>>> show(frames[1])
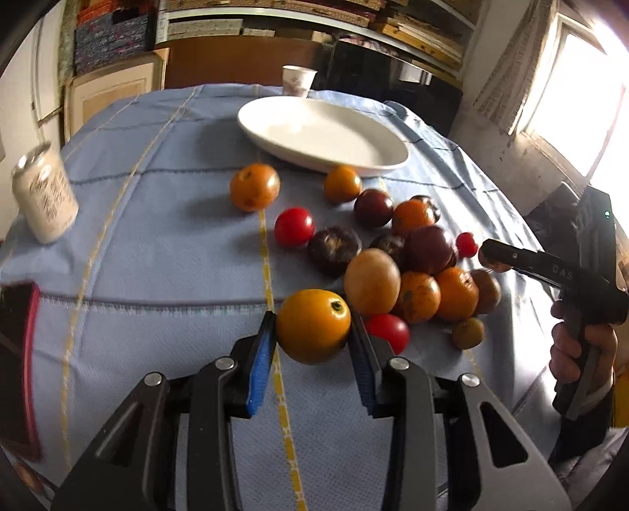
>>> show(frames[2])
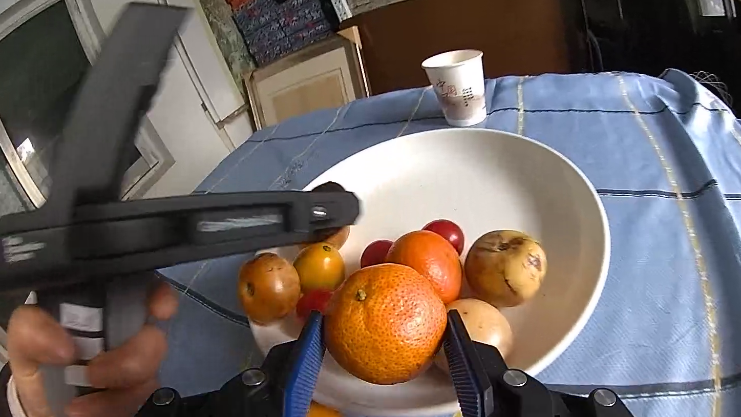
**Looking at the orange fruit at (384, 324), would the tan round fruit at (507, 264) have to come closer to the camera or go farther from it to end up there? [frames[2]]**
closer

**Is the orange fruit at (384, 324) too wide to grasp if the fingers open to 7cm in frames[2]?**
No.

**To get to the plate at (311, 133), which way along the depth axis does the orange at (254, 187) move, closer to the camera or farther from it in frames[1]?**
farther

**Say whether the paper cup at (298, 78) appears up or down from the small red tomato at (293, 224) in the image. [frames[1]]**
up

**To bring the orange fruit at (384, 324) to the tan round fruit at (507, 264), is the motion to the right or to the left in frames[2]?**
right

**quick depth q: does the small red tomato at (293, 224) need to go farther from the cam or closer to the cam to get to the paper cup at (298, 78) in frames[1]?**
farther

